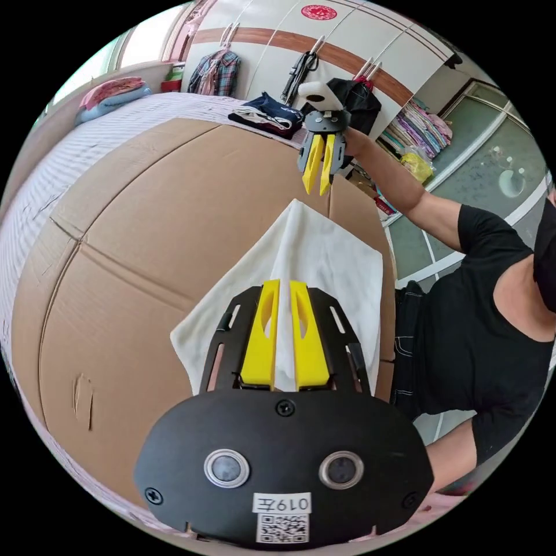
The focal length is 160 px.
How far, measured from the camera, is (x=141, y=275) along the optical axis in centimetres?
20.1

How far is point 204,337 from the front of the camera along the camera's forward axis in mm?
190

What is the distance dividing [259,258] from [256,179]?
266mm

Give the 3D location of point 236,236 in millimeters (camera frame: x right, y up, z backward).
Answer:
(-84, 86, -291)

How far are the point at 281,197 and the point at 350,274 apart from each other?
0.255m

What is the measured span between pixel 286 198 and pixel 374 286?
0.310m

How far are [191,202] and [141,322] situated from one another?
248 millimetres

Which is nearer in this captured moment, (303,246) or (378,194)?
(303,246)

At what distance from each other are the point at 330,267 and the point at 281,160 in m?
0.455

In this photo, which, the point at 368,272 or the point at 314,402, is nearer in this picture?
the point at 314,402

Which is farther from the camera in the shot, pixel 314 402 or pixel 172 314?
pixel 172 314

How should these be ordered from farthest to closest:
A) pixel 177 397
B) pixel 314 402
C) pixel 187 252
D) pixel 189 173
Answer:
1. pixel 189 173
2. pixel 187 252
3. pixel 177 397
4. pixel 314 402

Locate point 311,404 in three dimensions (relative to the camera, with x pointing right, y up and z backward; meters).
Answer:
(0.011, -0.044, -0.048)

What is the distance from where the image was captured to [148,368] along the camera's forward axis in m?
0.160

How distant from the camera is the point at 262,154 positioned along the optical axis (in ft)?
1.533

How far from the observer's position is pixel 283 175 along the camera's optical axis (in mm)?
441

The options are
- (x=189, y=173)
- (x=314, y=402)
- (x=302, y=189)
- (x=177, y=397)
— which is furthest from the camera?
(x=302, y=189)

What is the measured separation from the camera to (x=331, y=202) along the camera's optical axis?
1.559ft

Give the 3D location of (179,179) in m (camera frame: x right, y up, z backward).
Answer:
(-0.244, 0.248, -0.300)

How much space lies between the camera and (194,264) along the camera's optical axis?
24.3 cm

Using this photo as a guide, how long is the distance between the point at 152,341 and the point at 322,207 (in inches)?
19.55

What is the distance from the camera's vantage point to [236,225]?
0.990ft

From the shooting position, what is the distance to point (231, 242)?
28.4 cm
